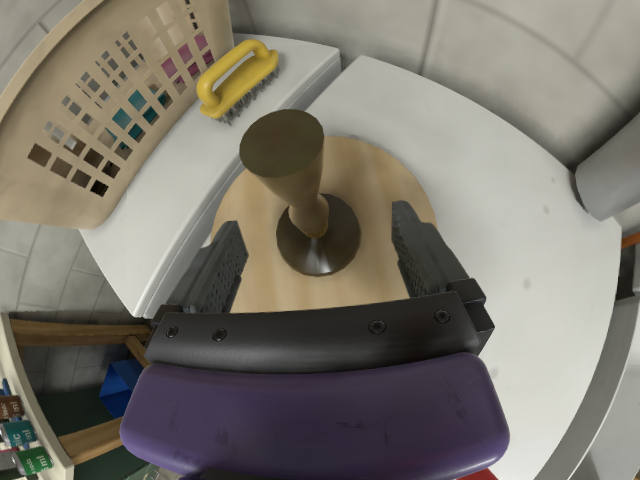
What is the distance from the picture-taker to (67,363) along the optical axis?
2.113ft

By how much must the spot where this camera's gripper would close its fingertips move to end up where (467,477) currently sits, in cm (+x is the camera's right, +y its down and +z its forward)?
(17.0, 27.5, -0.3)

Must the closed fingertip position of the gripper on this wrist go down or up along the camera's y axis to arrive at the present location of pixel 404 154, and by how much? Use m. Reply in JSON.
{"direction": "up", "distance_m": 0.099}

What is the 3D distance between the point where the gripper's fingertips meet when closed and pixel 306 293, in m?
0.084

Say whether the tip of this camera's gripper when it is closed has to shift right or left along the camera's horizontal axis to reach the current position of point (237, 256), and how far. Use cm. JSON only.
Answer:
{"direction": "left", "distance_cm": 4.7}

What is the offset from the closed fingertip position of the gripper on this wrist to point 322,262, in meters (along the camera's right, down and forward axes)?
(0.005, 0.026, 0.057)

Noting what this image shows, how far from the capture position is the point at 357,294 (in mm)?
213

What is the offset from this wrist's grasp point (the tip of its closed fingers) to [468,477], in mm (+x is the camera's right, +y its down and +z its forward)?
(170, 274, -4)

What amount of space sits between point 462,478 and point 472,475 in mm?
15

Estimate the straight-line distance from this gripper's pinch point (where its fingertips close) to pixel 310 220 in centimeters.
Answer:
1.0

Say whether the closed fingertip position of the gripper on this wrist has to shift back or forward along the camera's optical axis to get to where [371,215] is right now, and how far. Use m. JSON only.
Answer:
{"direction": "forward", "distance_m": 0.076}

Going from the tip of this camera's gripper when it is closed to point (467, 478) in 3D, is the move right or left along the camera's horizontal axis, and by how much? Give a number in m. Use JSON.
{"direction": "right", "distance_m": 0.169}

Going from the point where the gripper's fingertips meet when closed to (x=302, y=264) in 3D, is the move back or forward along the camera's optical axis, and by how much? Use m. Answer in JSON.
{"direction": "forward", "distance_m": 0.060}

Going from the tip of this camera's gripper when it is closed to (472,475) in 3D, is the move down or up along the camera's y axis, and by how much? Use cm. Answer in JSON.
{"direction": "down", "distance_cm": 27.0}

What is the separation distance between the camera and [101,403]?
75.8 cm

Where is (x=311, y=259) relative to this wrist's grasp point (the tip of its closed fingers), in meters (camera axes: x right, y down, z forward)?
(-0.004, 0.023, 0.058)

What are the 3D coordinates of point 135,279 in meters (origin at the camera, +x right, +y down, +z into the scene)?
(-0.259, 0.055, 0.279)

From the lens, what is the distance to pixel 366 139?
0.293 meters
